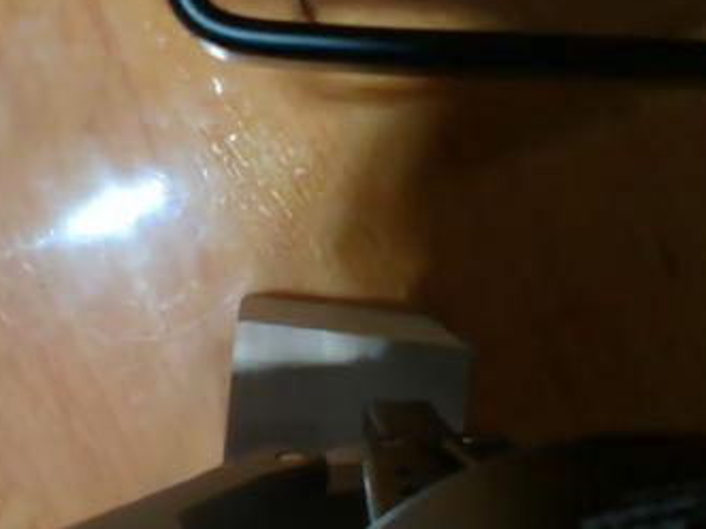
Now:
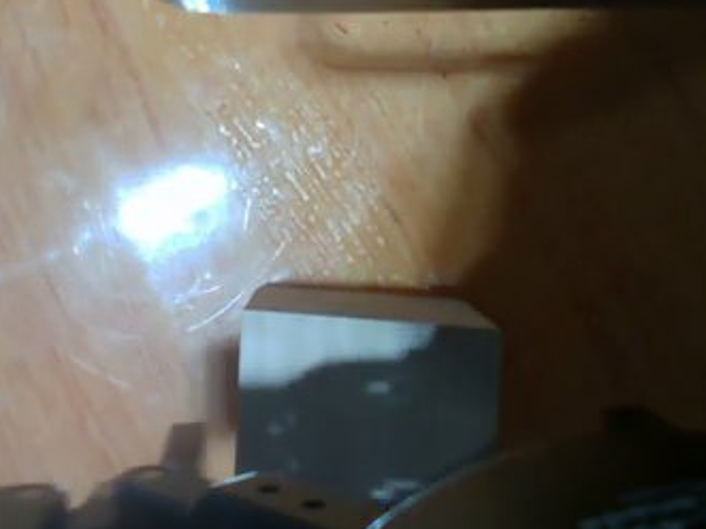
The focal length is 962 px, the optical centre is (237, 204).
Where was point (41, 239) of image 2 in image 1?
[36, 243]
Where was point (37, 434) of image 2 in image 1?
[23, 427]
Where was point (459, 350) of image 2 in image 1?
[432, 364]
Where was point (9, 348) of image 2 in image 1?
[1, 345]
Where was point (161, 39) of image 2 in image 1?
[160, 59]
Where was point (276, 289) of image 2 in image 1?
[262, 300]
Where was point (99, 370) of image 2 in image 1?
[86, 368]
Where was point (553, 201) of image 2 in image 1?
[515, 229]
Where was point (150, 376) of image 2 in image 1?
[135, 376]
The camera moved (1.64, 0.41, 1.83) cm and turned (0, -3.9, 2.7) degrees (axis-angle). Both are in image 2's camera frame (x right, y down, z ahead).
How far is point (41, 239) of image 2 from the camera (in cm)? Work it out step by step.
Same point in image 1: (36, 243)
Lens distortion: small
With the camera's turn undone = (36, 243) rotated by (0, 3.9, -2.7) degrees = (105, 250)
Disparity in x = 105 - 41 = 64 px
Pixels from centre = 105 - 237 = -132 px
Depth = (focal length * move right - pixels from centre * move ahead) / disparity = (962 * 1.64 - (-132) * 1.83) / 64 = (1577.68 - (-241.56)) / 64 = 1819.24 / 64 = 28.4 cm
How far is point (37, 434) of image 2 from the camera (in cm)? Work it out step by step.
Same point in image 1: (23, 427)
Lens distortion: small
With the camera's turn undone = (23, 427) rotated by (0, 3.9, -2.7) degrees = (101, 432)
Disparity in x = 101 - 37 = 64 px
Pixels from centre = 101 - 237 = -136 px
Depth = (focal length * move right - pixels from centre * move ahead) / disparity = (962 * 1.64 - (-136) * 1.83) / 64 = (1577.68 - (-248.88)) / 64 = 1826.56 / 64 = 28.5 cm
